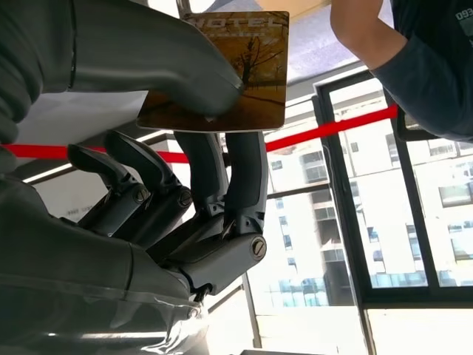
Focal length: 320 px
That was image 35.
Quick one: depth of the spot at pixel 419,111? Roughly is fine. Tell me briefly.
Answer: Around 59cm.
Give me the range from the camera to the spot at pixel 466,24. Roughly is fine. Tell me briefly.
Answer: 57cm, roughly.
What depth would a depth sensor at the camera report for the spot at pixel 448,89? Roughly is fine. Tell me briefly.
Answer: Looks like 57cm.
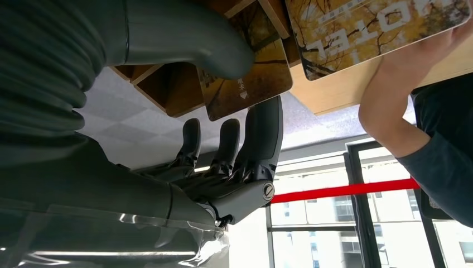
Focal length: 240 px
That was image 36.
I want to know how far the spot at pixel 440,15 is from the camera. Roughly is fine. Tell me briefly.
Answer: The spot at pixel 440,15 sits about 7cm away.
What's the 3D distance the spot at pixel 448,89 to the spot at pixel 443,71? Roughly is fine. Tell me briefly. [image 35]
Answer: The distance is about 3cm.
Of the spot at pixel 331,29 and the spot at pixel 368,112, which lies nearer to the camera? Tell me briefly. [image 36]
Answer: The spot at pixel 331,29, by the look of it.
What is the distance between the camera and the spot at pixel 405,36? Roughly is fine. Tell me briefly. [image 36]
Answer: Roughly 8cm.
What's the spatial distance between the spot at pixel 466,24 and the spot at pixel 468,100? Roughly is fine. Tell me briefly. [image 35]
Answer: Estimated: 13cm.
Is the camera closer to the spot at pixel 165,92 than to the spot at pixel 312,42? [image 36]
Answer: Nope.
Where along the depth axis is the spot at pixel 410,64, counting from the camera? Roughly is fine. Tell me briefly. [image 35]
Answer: The spot at pixel 410,64 sits about 55cm away.
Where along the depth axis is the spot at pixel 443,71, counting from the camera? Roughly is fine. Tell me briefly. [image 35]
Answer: 56cm, roughly.
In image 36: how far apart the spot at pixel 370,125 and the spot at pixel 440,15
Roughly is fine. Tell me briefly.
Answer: approx 40cm
